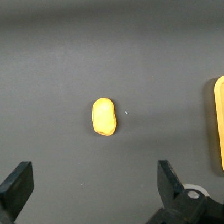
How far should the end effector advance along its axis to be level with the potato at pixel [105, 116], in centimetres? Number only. 34.2
